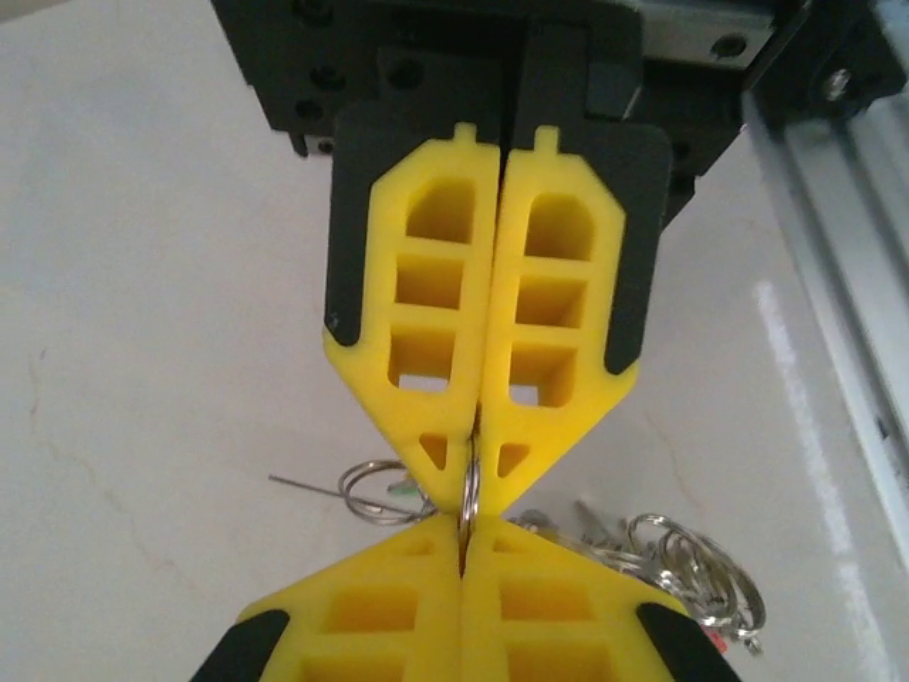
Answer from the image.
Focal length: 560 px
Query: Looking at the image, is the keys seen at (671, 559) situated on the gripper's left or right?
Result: For the keys seen at (671, 559), it's right.
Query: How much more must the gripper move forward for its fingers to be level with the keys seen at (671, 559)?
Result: Estimated 104mm.
